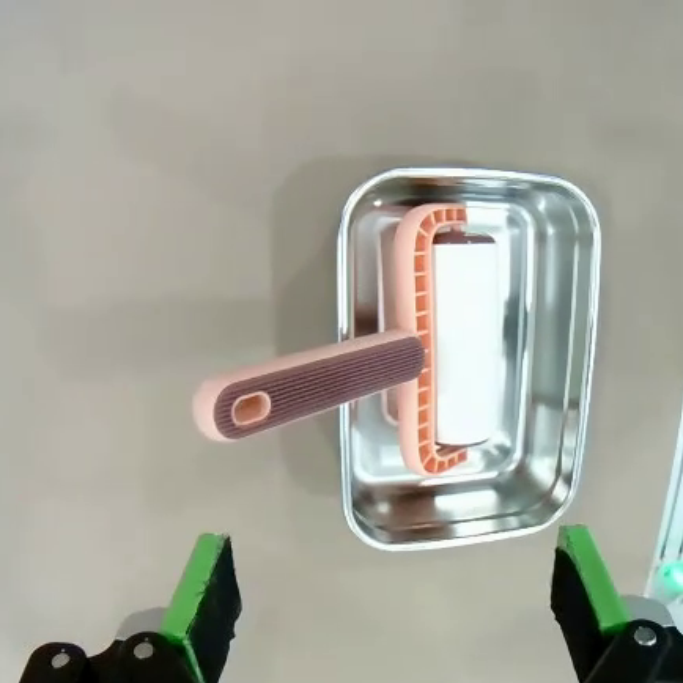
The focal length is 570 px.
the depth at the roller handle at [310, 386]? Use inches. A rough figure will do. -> About 8 in.
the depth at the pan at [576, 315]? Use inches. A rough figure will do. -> About 11 in.
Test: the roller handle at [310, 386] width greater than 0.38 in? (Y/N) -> Y.
